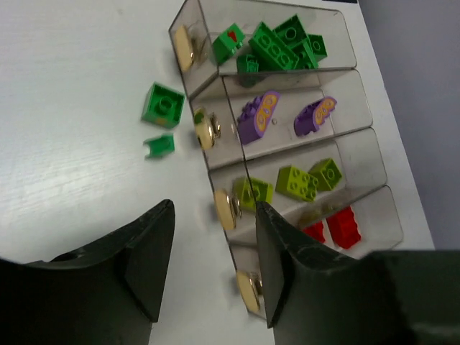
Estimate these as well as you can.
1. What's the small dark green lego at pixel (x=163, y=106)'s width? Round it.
3 cm
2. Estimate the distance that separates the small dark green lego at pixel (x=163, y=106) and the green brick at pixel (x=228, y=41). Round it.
10 cm
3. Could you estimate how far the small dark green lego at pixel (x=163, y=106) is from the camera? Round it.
27 cm
